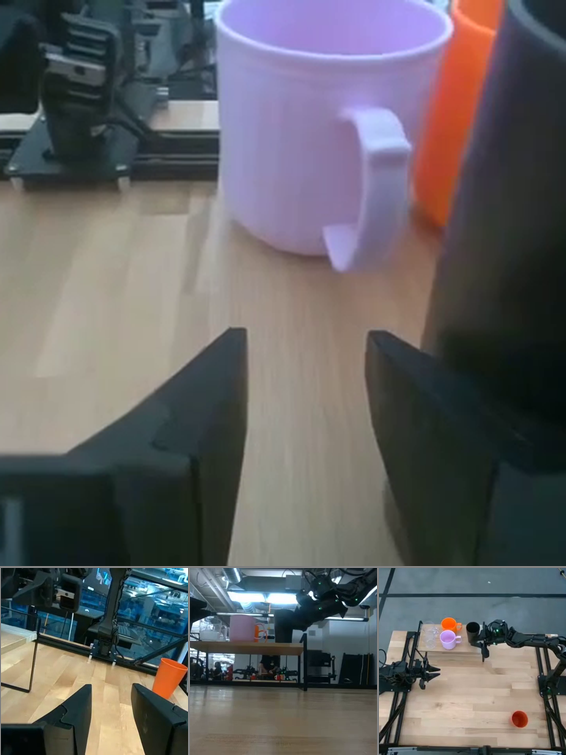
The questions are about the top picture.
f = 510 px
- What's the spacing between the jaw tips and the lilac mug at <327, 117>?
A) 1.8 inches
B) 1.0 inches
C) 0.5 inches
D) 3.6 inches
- D)
